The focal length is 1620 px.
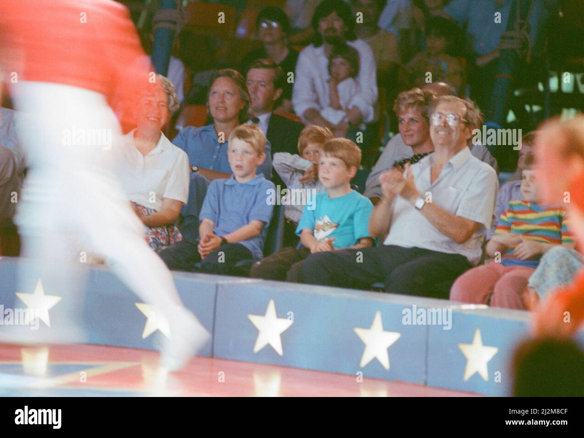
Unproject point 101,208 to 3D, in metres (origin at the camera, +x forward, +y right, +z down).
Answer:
(5.57, -0.66, -0.03)

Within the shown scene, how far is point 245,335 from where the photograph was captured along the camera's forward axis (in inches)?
288

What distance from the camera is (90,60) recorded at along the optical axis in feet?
18.9

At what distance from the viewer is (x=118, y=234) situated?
18.1ft

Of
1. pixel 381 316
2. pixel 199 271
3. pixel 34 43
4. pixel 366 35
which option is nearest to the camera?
pixel 34 43

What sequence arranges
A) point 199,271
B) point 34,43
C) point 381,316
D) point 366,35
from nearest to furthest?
1. point 34,43
2. point 381,316
3. point 199,271
4. point 366,35

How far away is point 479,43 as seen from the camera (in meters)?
10.2

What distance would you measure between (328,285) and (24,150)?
2805mm

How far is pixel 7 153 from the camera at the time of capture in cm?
955

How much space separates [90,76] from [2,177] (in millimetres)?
3894

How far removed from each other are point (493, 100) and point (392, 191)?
1978 mm

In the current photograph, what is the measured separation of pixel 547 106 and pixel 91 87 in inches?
186

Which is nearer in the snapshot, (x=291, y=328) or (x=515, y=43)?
(x=291, y=328)

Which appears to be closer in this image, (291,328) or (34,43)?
(34,43)

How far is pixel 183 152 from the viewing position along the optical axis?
9.16 meters

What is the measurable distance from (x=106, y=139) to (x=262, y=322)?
1.78 metres

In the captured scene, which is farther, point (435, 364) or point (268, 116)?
point (268, 116)

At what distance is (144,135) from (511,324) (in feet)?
12.2

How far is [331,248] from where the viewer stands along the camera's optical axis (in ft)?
27.0

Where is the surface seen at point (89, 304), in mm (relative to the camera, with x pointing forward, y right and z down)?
(7878, -986, 415)

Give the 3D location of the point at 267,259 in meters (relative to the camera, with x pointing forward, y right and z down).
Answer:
(8.26, -0.13, 0.20)

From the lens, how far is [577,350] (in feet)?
7.68

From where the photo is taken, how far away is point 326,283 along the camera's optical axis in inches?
306
